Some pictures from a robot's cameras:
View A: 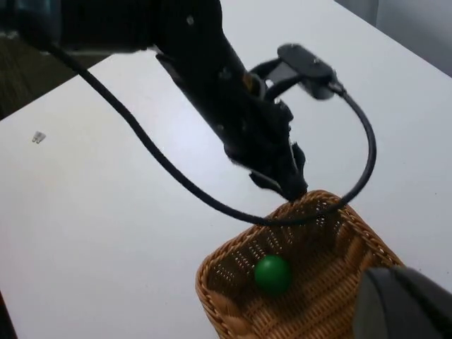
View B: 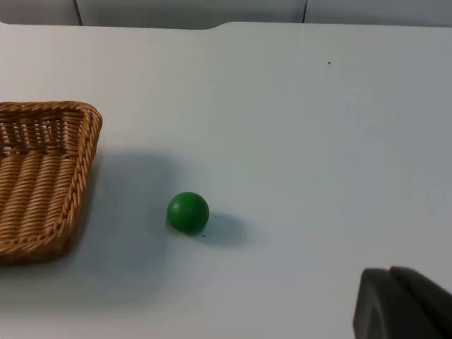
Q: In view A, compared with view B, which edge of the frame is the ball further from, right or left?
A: left
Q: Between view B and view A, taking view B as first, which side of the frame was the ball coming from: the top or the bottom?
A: the top
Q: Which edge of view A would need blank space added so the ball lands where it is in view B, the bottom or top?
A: bottom
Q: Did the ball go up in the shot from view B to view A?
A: no
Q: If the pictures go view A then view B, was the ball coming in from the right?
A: yes
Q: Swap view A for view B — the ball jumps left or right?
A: left
